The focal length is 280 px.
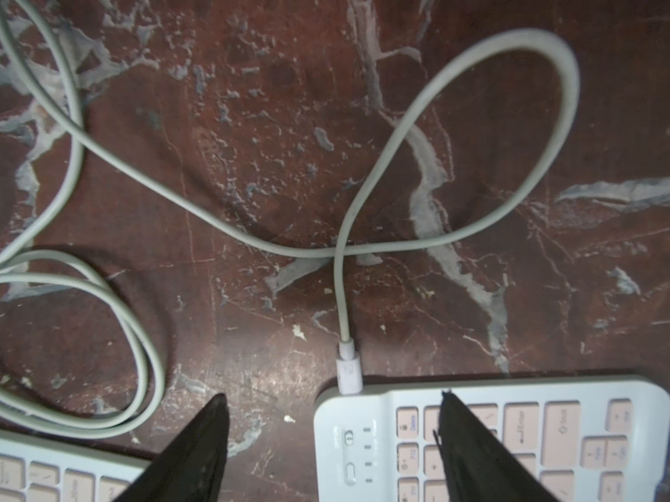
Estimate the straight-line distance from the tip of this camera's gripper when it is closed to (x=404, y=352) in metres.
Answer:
0.043

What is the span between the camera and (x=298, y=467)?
135mm

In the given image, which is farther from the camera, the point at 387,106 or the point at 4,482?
the point at 4,482

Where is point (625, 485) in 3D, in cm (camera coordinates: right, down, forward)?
(13.0, 9.8, 12.9)

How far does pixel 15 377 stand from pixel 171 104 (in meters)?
0.140

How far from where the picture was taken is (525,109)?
0.107m

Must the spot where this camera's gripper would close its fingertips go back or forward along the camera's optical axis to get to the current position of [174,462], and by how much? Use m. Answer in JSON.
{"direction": "back", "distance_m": 0.030}

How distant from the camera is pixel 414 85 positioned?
107 mm

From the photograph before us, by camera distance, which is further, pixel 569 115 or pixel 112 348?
pixel 112 348

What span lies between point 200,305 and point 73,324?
0.060 meters

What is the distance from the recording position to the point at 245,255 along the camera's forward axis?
119 mm

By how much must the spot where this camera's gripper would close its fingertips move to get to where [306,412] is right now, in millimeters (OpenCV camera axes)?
(-13, 20, 35)

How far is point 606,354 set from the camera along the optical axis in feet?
0.405

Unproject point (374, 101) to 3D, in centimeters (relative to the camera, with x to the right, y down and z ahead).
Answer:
(1.5, -5.3, 10.8)

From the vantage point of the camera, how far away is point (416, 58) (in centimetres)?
10.5

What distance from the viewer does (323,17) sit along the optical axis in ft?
0.339

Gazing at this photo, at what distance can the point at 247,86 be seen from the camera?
4.25 inches

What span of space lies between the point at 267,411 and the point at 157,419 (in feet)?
0.173

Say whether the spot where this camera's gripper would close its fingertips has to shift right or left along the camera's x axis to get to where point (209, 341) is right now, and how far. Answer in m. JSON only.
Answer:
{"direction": "left", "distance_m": 0.056}

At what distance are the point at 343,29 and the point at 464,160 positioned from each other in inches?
2.57

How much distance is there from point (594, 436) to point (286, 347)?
0.460 feet

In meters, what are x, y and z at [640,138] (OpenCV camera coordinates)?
(0.117, -0.040, 0.108)

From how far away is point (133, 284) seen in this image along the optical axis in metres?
0.122

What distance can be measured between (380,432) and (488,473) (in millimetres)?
66

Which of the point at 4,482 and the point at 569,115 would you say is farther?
the point at 4,482
